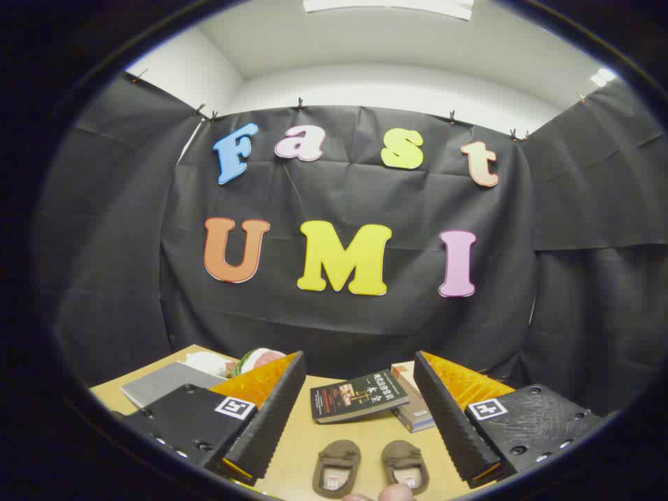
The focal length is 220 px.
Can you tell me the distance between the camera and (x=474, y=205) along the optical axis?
81.8cm

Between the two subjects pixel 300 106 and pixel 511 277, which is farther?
pixel 300 106

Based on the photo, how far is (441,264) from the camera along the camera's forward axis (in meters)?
0.806

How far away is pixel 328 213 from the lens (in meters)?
0.885

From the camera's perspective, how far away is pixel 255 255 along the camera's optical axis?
35.70 inches

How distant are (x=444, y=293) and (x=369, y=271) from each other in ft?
1.051

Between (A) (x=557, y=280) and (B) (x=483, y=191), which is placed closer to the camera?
(A) (x=557, y=280)

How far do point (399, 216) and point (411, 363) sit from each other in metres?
0.628

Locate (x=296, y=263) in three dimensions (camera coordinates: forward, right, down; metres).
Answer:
(0.884, -0.152, 0.058)

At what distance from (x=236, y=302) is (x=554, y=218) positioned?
4.818 ft

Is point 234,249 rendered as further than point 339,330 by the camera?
Yes

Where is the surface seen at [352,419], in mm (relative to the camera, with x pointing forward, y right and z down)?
(447, 23, 542)

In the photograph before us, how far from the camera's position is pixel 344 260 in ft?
2.817

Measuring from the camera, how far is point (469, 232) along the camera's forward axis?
0.800 m

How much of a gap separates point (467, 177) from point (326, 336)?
1.000 meters

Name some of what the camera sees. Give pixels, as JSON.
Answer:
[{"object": "wooden table", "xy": [293, 445]}]

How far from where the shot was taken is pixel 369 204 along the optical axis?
0.868 metres

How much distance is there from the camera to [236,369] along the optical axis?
0.511m
